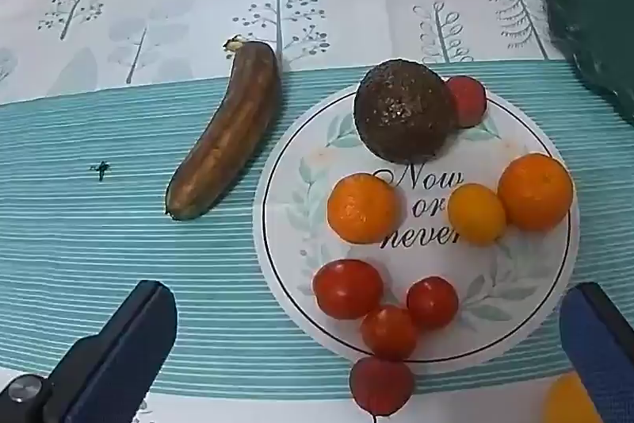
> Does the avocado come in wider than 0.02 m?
Yes.
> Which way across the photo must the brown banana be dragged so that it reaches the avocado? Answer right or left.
right
